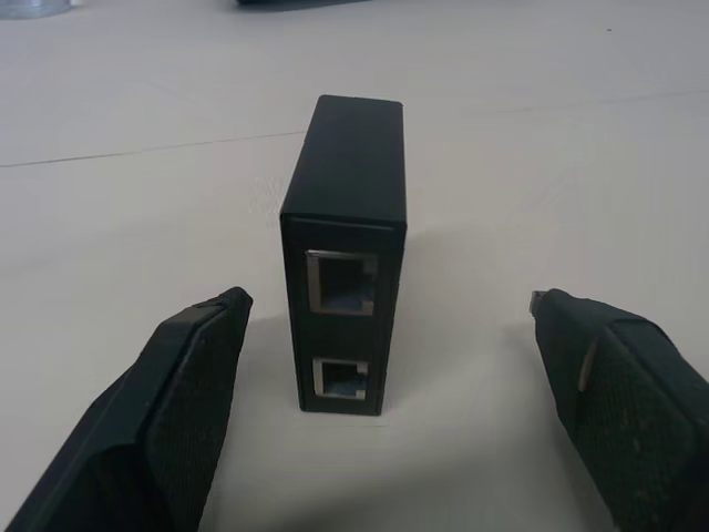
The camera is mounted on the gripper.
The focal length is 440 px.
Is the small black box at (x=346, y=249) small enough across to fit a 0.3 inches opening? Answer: no
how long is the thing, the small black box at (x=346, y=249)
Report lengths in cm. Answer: 7.3 centimeters
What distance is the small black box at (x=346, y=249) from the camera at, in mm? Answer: 69 millimeters
